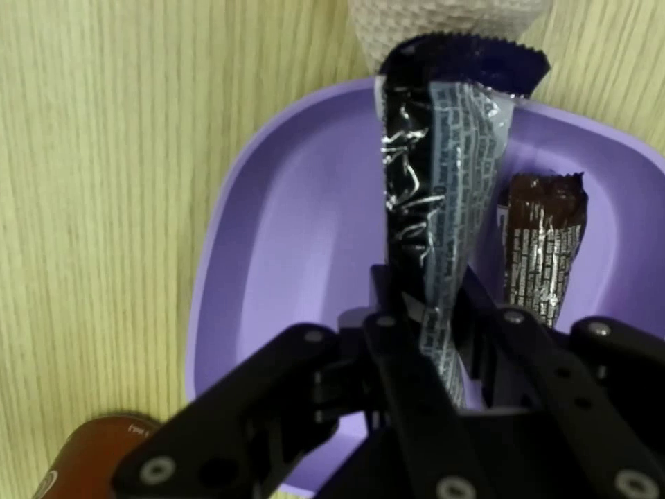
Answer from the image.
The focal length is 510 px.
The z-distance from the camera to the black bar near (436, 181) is 5.5 in.
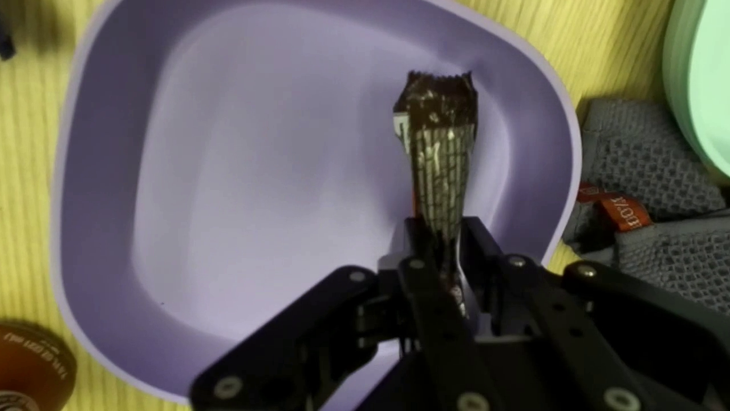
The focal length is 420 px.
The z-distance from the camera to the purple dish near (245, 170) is 6.8 in.
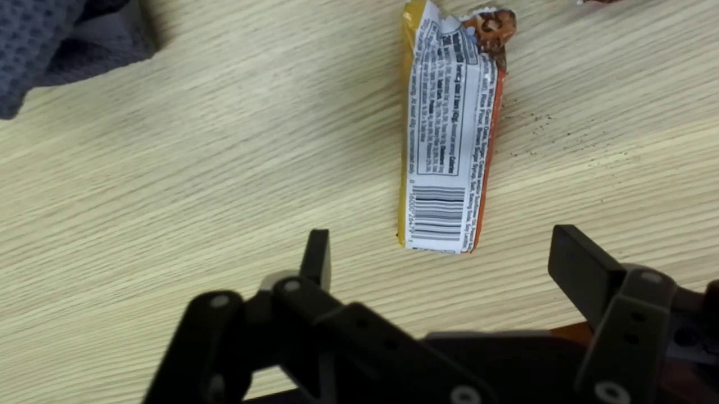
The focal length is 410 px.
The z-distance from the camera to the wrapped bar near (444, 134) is 7.1 in.
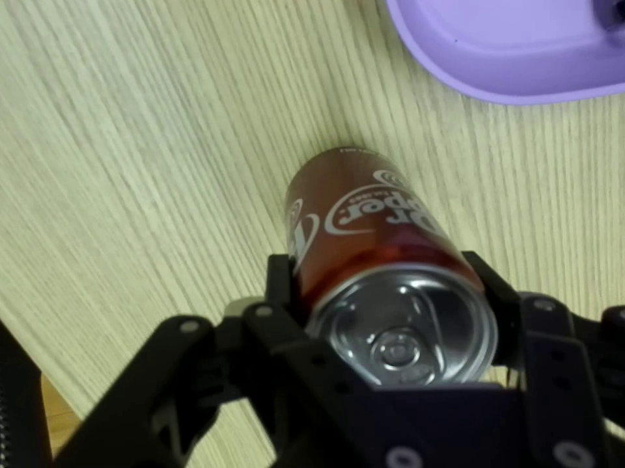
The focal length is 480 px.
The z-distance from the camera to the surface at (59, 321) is 10.4 in.
